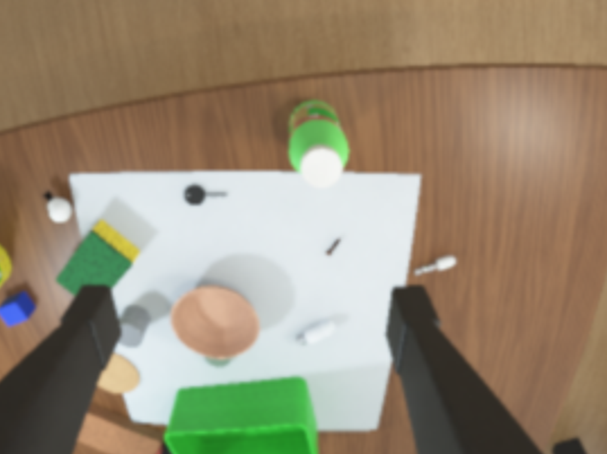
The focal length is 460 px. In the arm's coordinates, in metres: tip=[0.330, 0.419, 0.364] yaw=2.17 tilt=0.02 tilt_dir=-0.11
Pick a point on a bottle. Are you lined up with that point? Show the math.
Bottle: pixel (319, 138)
Spot straight below the gripper: (283, 84)
Error right in the image ≈ 0.031 m
Error up in the image ≈ -0.025 m
Image right, in the arm's axes = (cos(yaw), sin(yaw)) = (cos(2.17), sin(2.17)) = (-0.564, 0.826)
Image up, in the arm's axes = (-sin(yaw), cos(yaw)) = (-0.826, -0.564)
Move = error right × image right + error up × image up = 0.031 × (-0.564, 0.826) + (-0.025) × (-0.826, -0.564) = (0.003, 0.040) m
New position = tip + move = (0.330, 0.419) + (0.003, 0.040) = (0.333, 0.459) m
Distance to move = √(0.003² + 0.040²) = 0.040 m
Lined up (within 0.02 m)? 0.040 ≥ 0.02, so no
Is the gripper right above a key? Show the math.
Key: pixel (199, 195)
Spot straight below the gripper: (283, 84)
Error right in the image ≈ -0.093 m
Error up in the image ≈ -0.119 m
Image right, in the arm's axes = (cos(yaw), sin(yaw)) = (cos(2.17), sin(2.17)) = (-0.564, 0.826)
Image up, in the arm's axes = (-sin(yaw), cos(yaw)) = (-0.826, -0.564)
Move = error right × image right + error up × image up = -0.093 × (-0.564, 0.826) + (-0.119) × (-0.826, -0.564) = (0.151, -0.010) m
New position = tip + move = (0.330, 0.419) + (0.151, -0.010) = (0.481, 0.409) m
Distance to move = √(0.151² + (-0.010)²) = 0.151 m
Lined up (within 0.02 m)? 0.151 ≥ 0.02, so no
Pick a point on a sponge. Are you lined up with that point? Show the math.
Sponge: pixel (98, 260)
Spot straight below the gripper: (283, 84)
Error right in the image ≈ -0.217 m
Error up in the image ≈ -0.185 m
Image right, in the arm's axes = (cos(yaw), sin(yaw)) = (cos(2.17), sin(2.17)) = (-0.564, 0.826)
Image up, in the arm's axes = (-sin(yaw), cos(yaw)) = (-0.826, -0.564)
Move = error right × image right + error up × image up = -0.217 × (-0.564, 0.826) + (-0.185) × (-0.826, -0.564) = (0.275, -0.075) m
New position = tip + move = (0.330, 0.419) + (0.275, -0.075) = (0.605, 0.344) m
Distance to move = √(0.275² + (-0.075)²) = 0.285 m
Lined up (within 0.02 m)? 0.285 ≥ 0.02, so no
